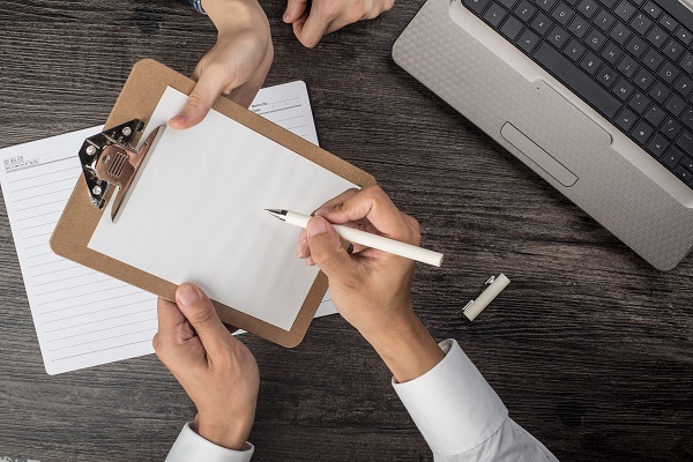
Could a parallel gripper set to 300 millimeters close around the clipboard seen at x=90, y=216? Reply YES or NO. YES
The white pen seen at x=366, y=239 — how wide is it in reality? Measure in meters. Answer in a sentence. Measured across, the white pen seen at x=366, y=239 comes to 0.011 meters.
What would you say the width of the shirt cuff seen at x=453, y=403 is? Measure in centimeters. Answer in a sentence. The width of the shirt cuff seen at x=453, y=403 is 7.2 centimeters.
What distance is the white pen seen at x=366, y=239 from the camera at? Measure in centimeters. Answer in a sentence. The white pen seen at x=366, y=239 sits 75.3 centimeters from the camera.
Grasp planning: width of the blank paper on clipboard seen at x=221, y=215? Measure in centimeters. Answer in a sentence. The blank paper on clipboard seen at x=221, y=215 is roughly 13.6 centimeters across.
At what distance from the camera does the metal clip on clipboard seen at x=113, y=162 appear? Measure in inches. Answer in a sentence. The metal clip on clipboard seen at x=113, y=162 has a depth from the camera of 29.1 inches.
